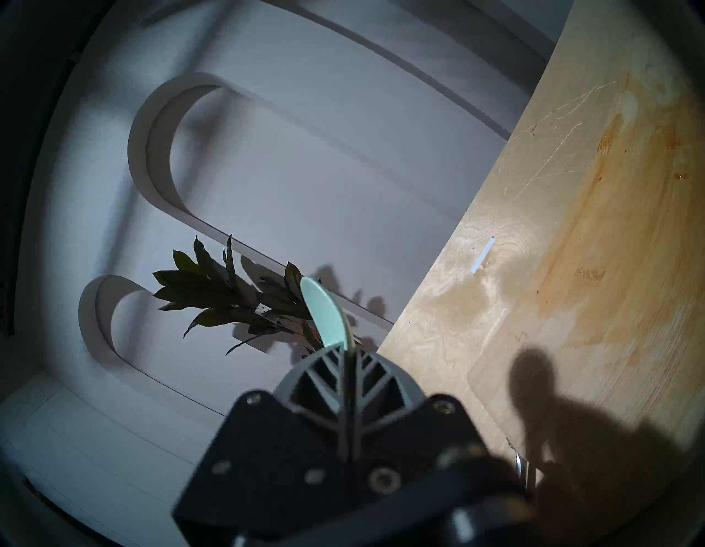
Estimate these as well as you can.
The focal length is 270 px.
> What's the as-the-crow-flies distance from the surface at (x=436, y=188) to the surface at (x=287, y=80), in centimeters? Reply in plain English.
I'd say 98 cm.
> Find the real distance, not the image one, between the surface at (x=124, y=62) and the surface at (x=176, y=415). I need it in centimeters. Reply in plain English.
Around 233 cm, point to point.
> Am I right that the surface at (x=287, y=80) is closer to the camera than the surface at (x=277, y=351), or not? True or false?
true
> Which of the surface at (x=436, y=188) and the surface at (x=477, y=394) is the camera farther from? Reply in plain English.
That would be the surface at (x=436, y=188).
